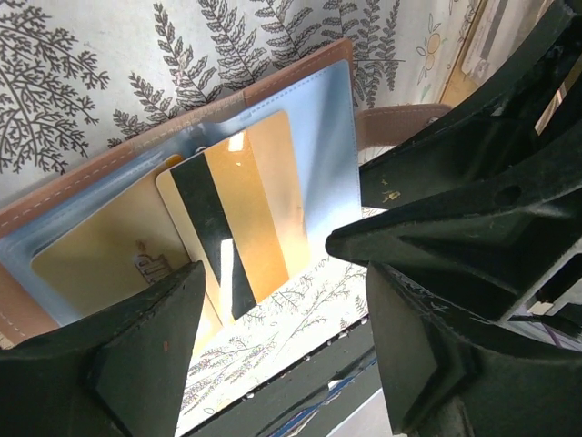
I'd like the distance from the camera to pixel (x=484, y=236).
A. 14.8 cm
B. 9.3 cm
A.
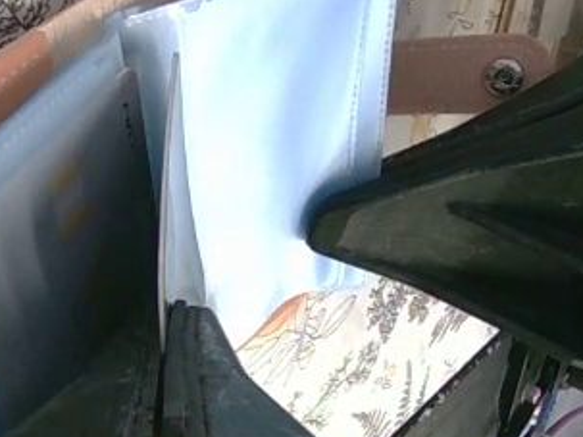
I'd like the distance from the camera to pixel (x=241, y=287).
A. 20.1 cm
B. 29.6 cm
A.
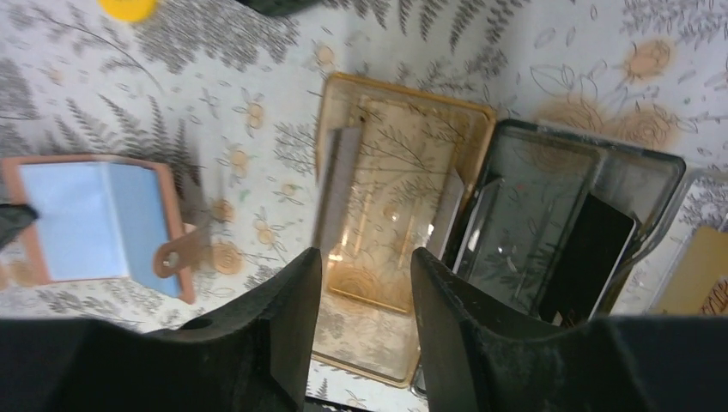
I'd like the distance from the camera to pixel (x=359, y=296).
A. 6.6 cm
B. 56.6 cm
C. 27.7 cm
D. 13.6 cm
C.
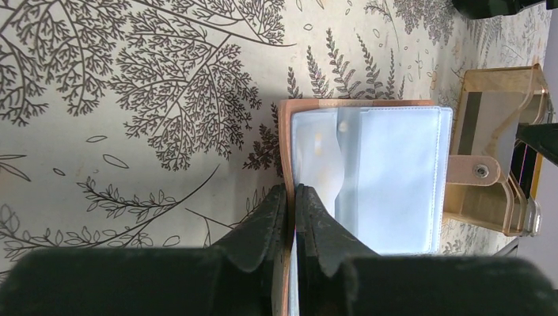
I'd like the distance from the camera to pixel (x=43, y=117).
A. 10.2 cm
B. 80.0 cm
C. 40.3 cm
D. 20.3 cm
A.
